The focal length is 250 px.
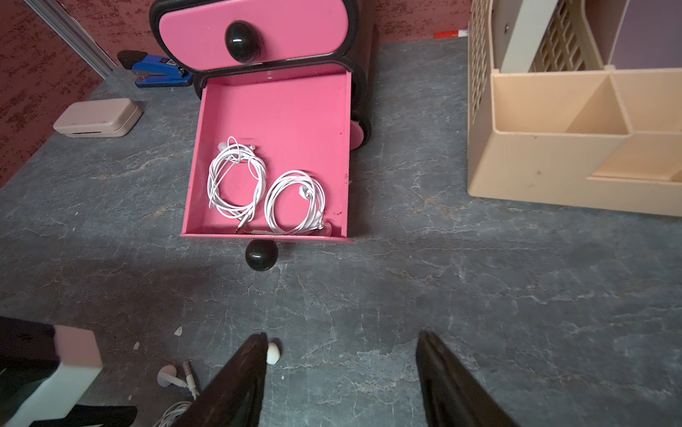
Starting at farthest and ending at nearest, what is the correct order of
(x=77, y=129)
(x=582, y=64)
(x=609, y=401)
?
1. (x=77, y=129)
2. (x=582, y=64)
3. (x=609, y=401)

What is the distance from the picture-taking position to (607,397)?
183 mm

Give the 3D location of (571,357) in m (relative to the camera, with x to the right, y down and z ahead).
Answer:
(0.177, 0.103, 0.197)

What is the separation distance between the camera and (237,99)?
0.951ft

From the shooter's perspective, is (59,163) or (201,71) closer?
(201,71)

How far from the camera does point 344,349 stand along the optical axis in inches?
8.98

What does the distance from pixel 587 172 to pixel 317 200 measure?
228 millimetres

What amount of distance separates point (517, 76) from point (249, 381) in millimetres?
273

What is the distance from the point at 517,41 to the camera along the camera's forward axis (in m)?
0.197

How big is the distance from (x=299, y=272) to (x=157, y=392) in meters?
0.168

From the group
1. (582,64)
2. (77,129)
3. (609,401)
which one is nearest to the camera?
(609,401)

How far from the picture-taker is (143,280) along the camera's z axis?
30.2cm

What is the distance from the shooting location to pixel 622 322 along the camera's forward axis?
201 mm

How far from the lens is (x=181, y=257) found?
0.308 m

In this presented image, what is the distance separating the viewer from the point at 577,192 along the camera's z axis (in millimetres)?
225

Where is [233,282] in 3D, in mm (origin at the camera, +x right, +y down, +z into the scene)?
(-121, 71, 279)

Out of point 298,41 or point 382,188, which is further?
point 382,188

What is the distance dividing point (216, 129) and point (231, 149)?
0.113 ft

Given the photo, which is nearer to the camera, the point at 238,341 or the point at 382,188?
the point at 238,341

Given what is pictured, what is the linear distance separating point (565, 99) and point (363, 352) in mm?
273

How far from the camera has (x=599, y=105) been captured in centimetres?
20.0

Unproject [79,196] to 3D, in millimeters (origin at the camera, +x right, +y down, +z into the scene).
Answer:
(-425, -25, 398)

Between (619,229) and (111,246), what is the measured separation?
577mm
